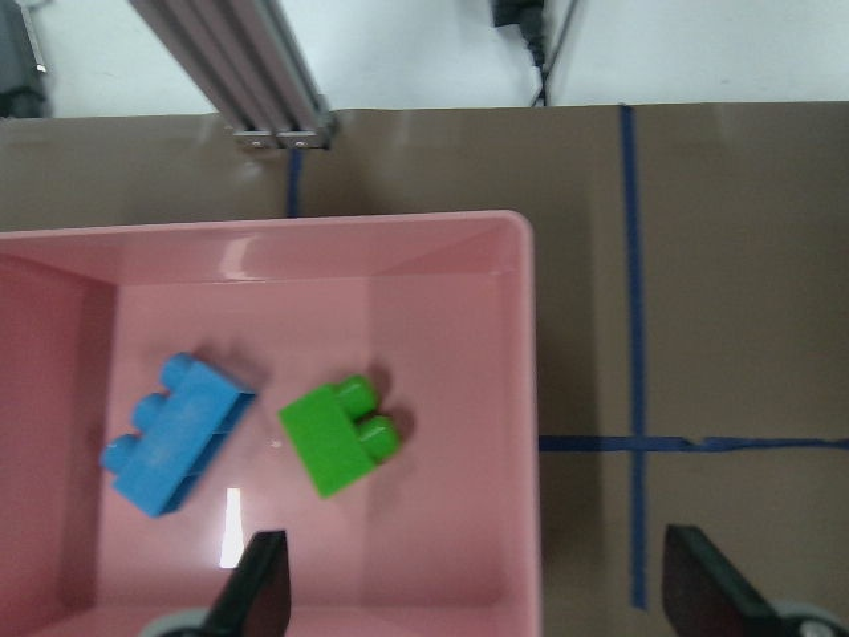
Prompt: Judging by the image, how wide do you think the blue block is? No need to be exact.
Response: Around 6 centimetres

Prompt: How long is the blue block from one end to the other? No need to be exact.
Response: Around 10 centimetres

